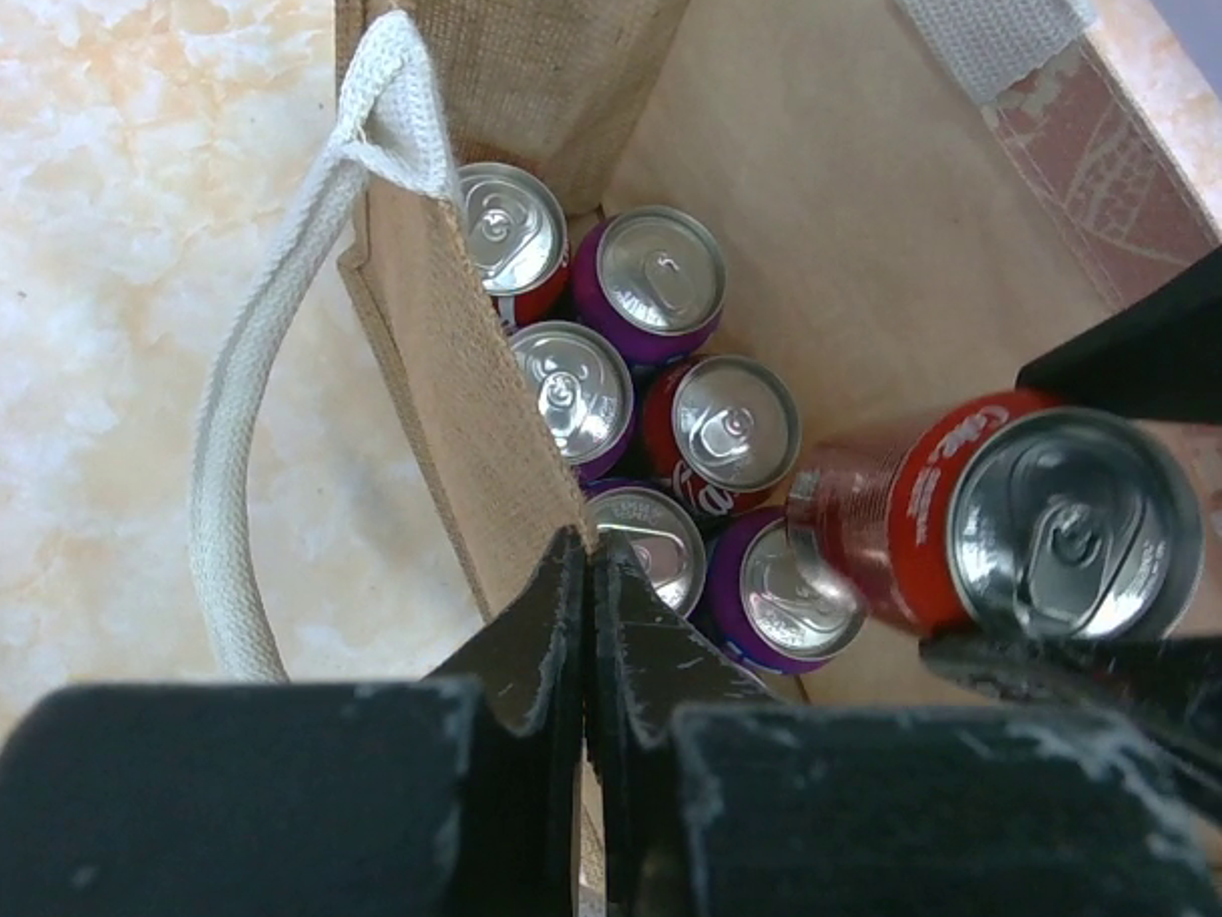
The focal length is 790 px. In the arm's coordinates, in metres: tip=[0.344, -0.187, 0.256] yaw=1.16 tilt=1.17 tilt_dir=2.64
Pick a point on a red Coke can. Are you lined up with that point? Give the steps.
Red Coke can: pixel (720, 417)
Going straight down, the gripper lands at: (494, 630)
Error right in the picture ≈ 0.072 m
Error up in the picture ≈ 0.071 m
Picture right, in the arm's axes = (cos(yaw), sin(yaw)) = (cos(1.16), sin(1.16)) = (0.399, 0.917)
Picture up, in the arm's axes = (-sin(yaw), cos(yaw)) = (-0.917, 0.399)
Move = error right × picture right + error up × picture up = 0.072 × (0.399, 0.917) + 0.071 × (-0.917, 0.399) = (-0.036, 0.094) m
Goal = tip + move = (0.344, -0.187) + (-0.036, 0.094) = (0.308, -0.093) m
Distance to move = √((-0.036)² + 0.094²) = 0.101 m
Lined up (within 0.02 m)? 0.101 ≥ 0.02, so no
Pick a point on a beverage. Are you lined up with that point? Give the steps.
Beverage: pixel (1013, 509)
Going straight down, the gripper lands at: (494, 630)
Error right in the picture ≈ 0.082 m
Error up in the picture ≈ 0.009 m
Picture right, in the arm's axes = (cos(yaw), sin(yaw)) = (cos(1.16), sin(1.16)) = (0.399, 0.917)
Picture up, in the arm's axes = (-sin(yaw), cos(yaw)) = (-0.917, 0.399)
Move = error right × picture right + error up × picture up = 0.082 × (0.399, 0.917) + 0.009 × (-0.917, 0.399) = (0.024, 0.079) m
Goal = tip + move = (0.344, -0.187) + (0.024, 0.079) = (0.368, -0.108) m
Distance to move = √(0.024² + 0.079²) = 0.083 m
Lined up (within 0.02 m)? 0.083 ≥ 0.02, so no
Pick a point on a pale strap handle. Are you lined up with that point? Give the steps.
Pale strap handle: pixel (388, 135)
Going straight down, the gripper lands at: (494, 630)
Error right in the picture ≈ -0.042 m
Error up in the picture ≈ 0.064 m
Picture right, in the arm's axes = (cos(yaw), sin(yaw)) = (cos(1.16), sin(1.16)) = (0.399, 0.917)
Picture up, in the arm's axes = (-sin(yaw), cos(yaw)) = (-0.917, 0.399)
Move = error right × picture right + error up × picture up = -0.042 × (0.399, 0.917) + 0.064 × (-0.917, 0.399) = (-0.075, -0.013) m
Goal = tip + move = (0.344, -0.187) + (-0.075, -0.013) = (0.269, -0.200) m
Distance to move = √((-0.075)² + (-0.013)²) = 0.076 m
Lined up (within 0.02 m)? 0.076 ≥ 0.02, so no
